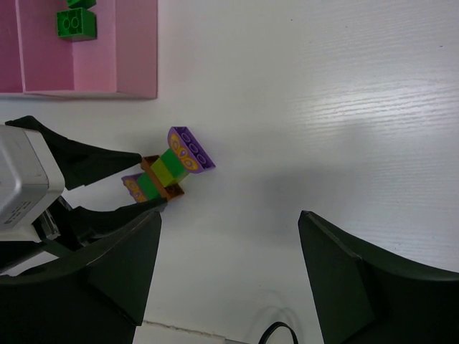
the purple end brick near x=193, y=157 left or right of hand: left
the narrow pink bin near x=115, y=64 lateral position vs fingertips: 4.6 inches to the left
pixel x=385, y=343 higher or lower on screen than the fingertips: lower
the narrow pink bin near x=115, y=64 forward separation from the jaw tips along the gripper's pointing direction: 7.6 inches
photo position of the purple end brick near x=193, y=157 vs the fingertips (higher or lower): higher
